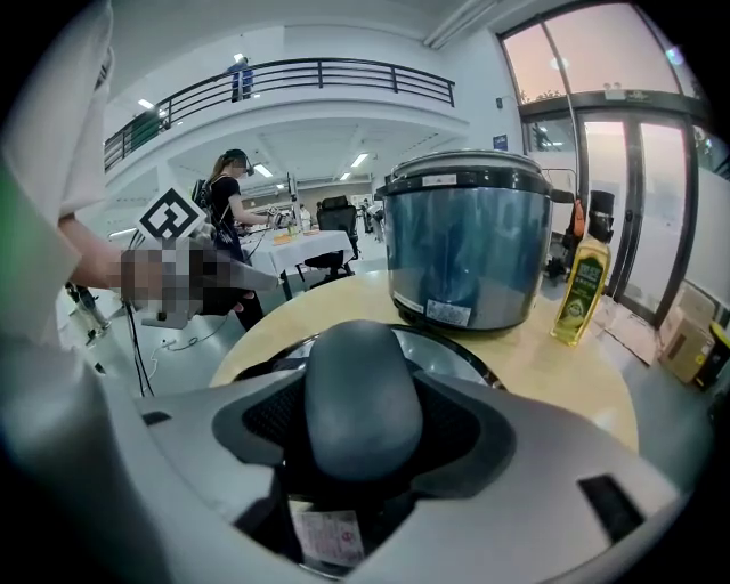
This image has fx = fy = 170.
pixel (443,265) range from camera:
0.170 m
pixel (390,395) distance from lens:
0.090 m
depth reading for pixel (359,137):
2.995 m
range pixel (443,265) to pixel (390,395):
0.136 m
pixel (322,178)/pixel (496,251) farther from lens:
Pixel (322,178)
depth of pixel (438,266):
0.174 m
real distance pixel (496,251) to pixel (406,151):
5.771 m
